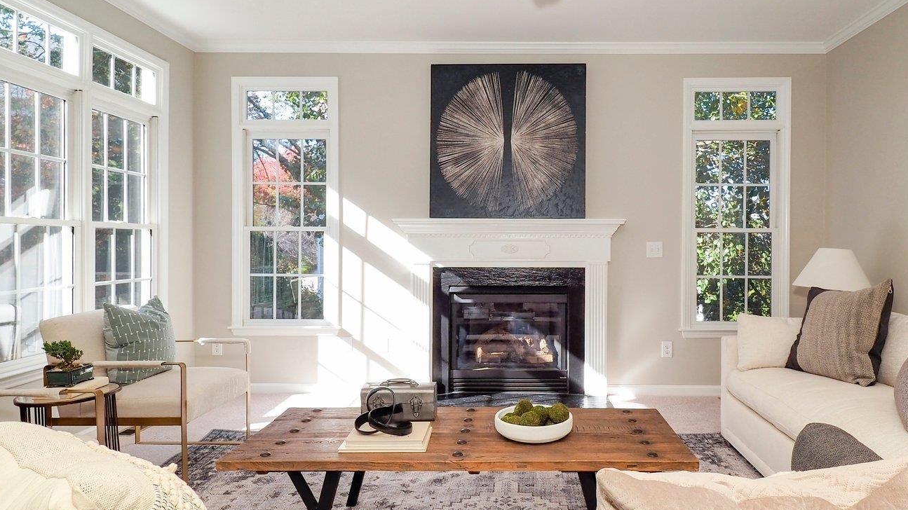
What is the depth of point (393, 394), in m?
2.355
